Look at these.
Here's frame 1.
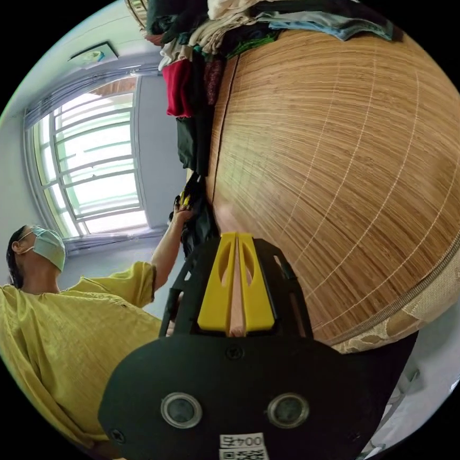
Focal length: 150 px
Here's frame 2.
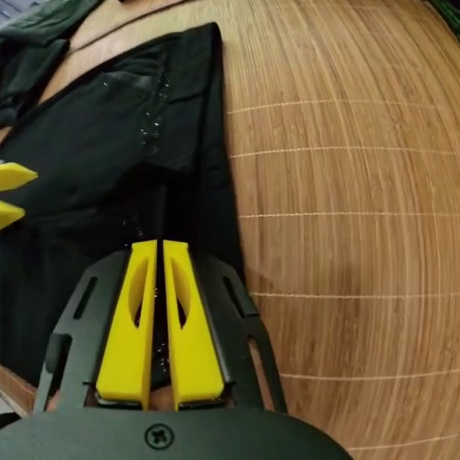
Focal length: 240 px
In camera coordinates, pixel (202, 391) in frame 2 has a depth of fifty-seven millimetres.
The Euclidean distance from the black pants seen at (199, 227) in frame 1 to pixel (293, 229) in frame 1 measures five hundred forty-eight millimetres.
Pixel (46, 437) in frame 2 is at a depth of twenty-nine millimetres.
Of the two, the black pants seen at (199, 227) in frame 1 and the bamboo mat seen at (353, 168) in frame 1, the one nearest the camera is the bamboo mat.
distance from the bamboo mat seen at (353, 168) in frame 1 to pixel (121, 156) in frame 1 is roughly two thousand three hundred twenty-three millimetres
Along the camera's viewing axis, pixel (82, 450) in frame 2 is thirty millimetres out.
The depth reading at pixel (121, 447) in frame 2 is thirty-four millimetres.
